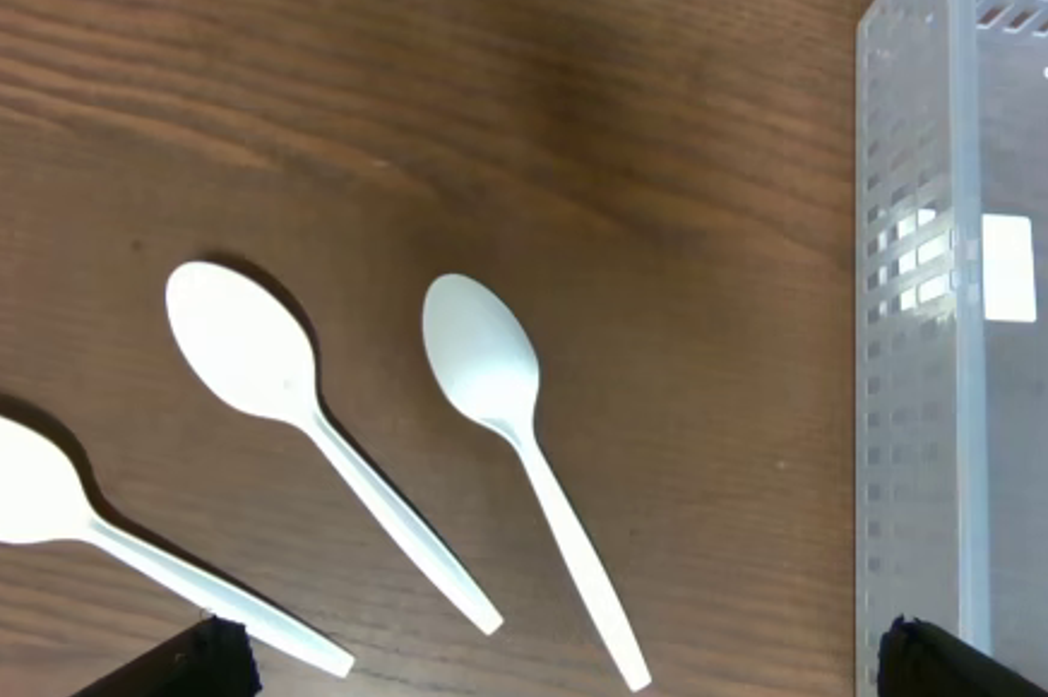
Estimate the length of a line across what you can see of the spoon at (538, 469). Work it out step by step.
Physical span: about 17.1 cm
Edge pixels: (442, 277), (646, 685)
Span in pixels = sqrt((646 - 442)^2 + (685 - 277)^2) = 456 px
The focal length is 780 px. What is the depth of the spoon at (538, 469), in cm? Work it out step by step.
Distance = focal length * physical span / span in pixels = 780 * 17.1 / 456 = 29.3 cm
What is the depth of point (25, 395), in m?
0.275
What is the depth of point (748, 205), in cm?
31.8
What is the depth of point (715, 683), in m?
0.293
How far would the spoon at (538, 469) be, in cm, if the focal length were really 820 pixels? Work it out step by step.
Distance = focal length * physical span / span in pixels = 820 * 17.1 / 456 = 30.8 cm
